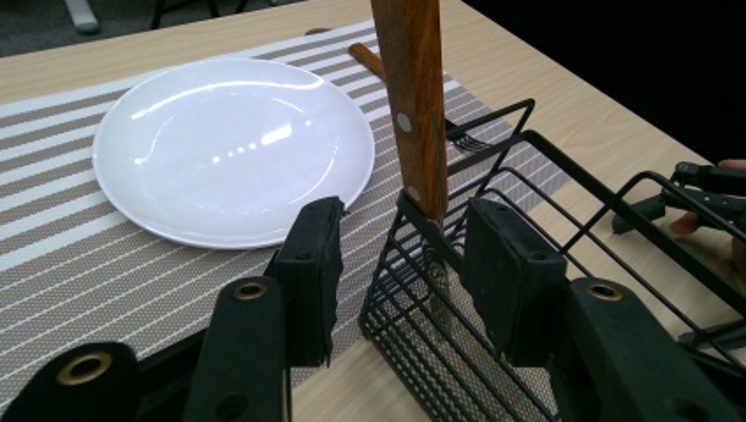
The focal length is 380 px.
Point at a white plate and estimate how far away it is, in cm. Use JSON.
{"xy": [229, 139], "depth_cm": 30.3}
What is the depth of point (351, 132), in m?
0.320
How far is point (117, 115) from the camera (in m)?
0.284
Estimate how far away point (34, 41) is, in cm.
129.3
